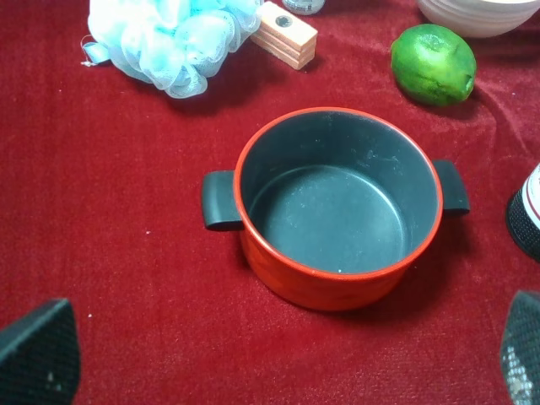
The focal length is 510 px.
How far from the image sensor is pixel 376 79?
51.3cm

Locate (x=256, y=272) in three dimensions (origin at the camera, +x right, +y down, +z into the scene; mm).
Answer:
(-9, 54, 380)

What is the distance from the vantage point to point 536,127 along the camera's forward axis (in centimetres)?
48.6

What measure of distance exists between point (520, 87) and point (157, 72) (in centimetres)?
35.1

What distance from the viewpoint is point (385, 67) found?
0.52m

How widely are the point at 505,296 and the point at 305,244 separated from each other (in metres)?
0.16

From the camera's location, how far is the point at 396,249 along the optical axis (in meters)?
0.41

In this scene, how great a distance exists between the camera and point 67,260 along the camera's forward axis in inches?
15.42

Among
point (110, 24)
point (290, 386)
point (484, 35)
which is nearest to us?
point (290, 386)

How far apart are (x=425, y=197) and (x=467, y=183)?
0.311 ft

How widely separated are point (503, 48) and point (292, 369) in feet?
1.32

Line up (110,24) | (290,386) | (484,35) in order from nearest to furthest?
(290,386) → (110,24) → (484,35)

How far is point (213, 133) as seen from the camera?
0.47m

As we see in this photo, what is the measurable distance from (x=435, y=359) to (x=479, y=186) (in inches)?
6.37

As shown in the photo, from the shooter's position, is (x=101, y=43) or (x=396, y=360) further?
(x=101, y=43)

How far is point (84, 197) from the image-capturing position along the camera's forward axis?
1.387 feet

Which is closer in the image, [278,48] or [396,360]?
[396,360]

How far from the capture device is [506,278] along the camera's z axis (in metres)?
0.40

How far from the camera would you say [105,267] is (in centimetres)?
39.0

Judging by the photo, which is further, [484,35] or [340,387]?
[484,35]

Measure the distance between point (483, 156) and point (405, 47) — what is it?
0.12 m

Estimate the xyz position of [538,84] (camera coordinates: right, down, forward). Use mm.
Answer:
(269, -115, 516)

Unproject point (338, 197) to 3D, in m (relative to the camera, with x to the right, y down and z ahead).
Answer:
(0.059, -0.003, 0.430)
